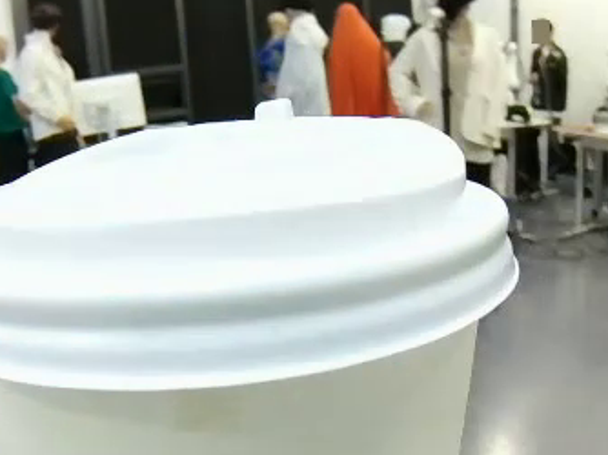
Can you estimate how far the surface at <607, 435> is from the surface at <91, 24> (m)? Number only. 5.47
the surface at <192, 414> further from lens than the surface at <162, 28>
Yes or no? No.
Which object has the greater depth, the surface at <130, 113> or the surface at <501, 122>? surface at <130, 113>
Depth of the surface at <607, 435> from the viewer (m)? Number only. 2.30
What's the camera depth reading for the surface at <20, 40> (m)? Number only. 5.67
